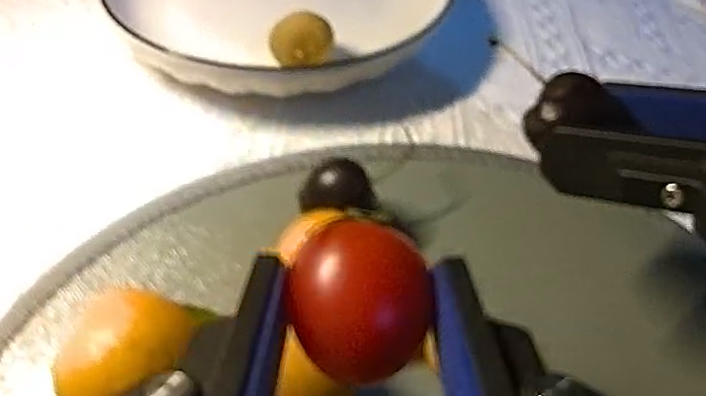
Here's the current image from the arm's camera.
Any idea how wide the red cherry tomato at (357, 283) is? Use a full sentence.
The physical width of the red cherry tomato at (357, 283) comes out to 3 centimetres.

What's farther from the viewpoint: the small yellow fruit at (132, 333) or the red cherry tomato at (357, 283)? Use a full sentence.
In terms of distance to the camera, between the small yellow fruit at (132, 333) and the red cherry tomato at (357, 283) the larger belongs to the small yellow fruit.

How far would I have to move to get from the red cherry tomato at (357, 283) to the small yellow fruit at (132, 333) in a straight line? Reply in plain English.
Straight-line distance, the red cherry tomato at (357, 283) to the small yellow fruit at (132, 333): 6 centimetres.

